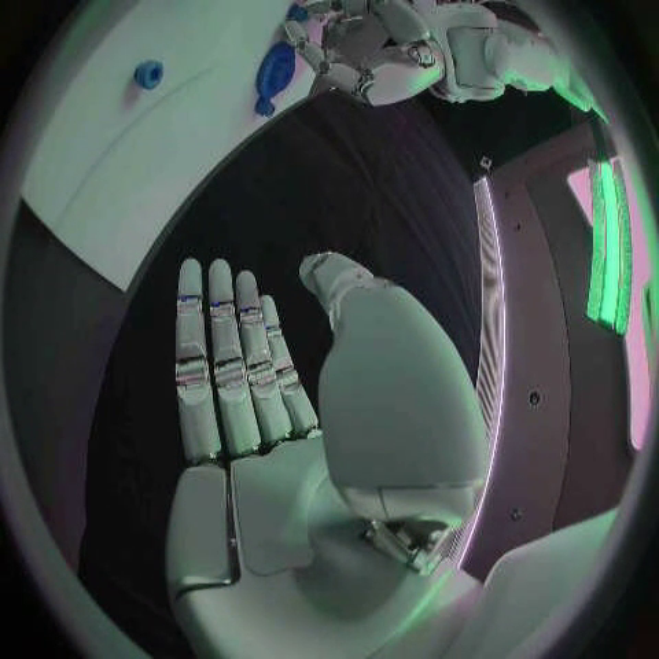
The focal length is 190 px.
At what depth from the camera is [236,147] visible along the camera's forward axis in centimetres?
18.2

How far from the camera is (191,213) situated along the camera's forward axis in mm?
166

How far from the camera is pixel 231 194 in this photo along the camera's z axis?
193 millimetres

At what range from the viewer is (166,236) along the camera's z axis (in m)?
0.15

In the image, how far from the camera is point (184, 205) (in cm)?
15.4

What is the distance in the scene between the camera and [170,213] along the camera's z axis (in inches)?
5.52

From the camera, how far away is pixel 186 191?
14.8cm
